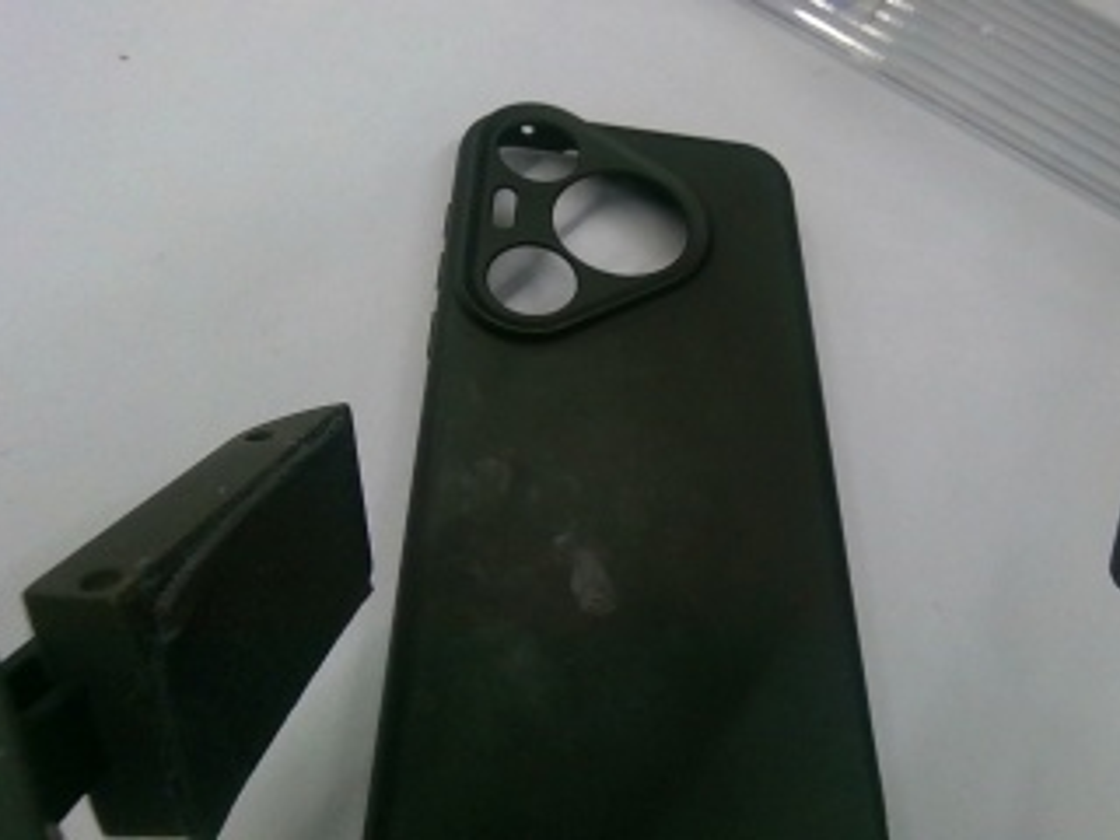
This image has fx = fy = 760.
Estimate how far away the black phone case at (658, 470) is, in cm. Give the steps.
Real size ≈ 7.6 cm
Edges: (414, 470), (831, 470)
Size in the image = 831 - 414 = 417 px
Depth = focal length * real size / size in the image = 760 * 7.6 / 417 = 13.9 cm
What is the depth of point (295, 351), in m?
0.147
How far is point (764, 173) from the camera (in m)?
0.180
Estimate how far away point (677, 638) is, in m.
0.124
